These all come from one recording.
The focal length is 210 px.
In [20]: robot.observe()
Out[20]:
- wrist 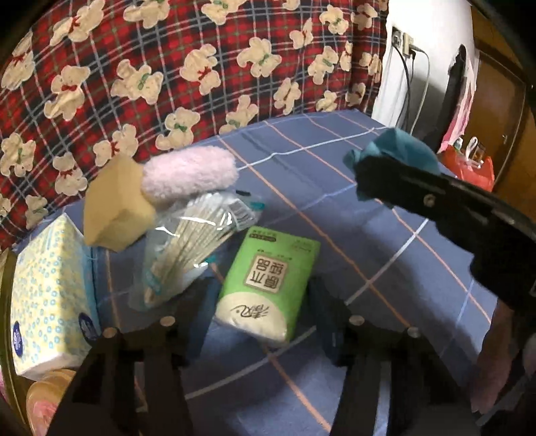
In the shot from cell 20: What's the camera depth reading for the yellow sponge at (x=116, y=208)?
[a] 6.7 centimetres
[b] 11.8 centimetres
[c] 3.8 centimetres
[b] 11.8 centimetres
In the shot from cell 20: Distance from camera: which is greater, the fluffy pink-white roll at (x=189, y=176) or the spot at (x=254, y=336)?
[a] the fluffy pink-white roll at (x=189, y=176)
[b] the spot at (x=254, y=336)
[a] the fluffy pink-white roll at (x=189, y=176)
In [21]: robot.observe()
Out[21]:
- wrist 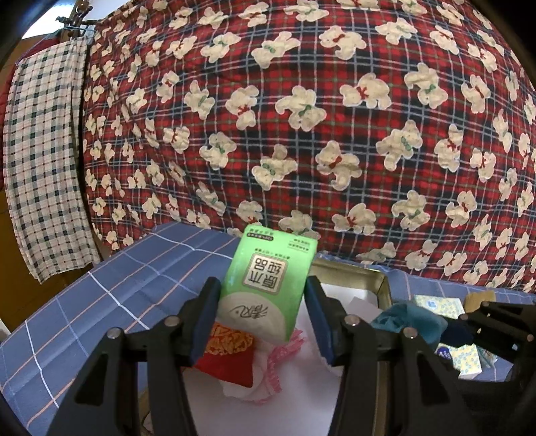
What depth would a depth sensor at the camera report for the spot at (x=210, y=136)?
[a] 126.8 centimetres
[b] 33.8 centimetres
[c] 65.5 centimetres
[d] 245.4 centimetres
[b] 33.8 centimetres
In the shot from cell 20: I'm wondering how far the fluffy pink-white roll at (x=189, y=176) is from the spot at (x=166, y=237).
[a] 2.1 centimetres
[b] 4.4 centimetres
[b] 4.4 centimetres
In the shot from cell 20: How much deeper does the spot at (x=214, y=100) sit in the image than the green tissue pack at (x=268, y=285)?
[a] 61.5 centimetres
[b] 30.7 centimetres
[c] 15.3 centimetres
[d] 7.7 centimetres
[c] 15.3 centimetres
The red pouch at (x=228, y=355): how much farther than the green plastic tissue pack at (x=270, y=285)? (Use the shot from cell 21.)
2.0 centimetres
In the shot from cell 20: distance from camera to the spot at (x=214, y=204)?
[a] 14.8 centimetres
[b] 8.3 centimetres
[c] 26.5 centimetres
[a] 14.8 centimetres
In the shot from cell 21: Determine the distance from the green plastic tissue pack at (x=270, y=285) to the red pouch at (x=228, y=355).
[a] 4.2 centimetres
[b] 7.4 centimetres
[b] 7.4 centimetres
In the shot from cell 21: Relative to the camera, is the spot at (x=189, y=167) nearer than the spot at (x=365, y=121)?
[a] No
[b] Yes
[a] No
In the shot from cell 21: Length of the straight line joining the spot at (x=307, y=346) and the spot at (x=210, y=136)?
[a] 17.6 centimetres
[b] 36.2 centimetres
[b] 36.2 centimetres
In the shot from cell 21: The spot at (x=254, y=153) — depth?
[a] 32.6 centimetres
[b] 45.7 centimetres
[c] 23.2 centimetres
[a] 32.6 centimetres
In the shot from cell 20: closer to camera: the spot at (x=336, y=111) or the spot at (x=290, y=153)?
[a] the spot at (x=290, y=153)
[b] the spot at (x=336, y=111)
[a] the spot at (x=290, y=153)
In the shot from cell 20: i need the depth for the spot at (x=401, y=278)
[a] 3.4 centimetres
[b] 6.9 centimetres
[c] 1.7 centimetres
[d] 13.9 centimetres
[d] 13.9 centimetres
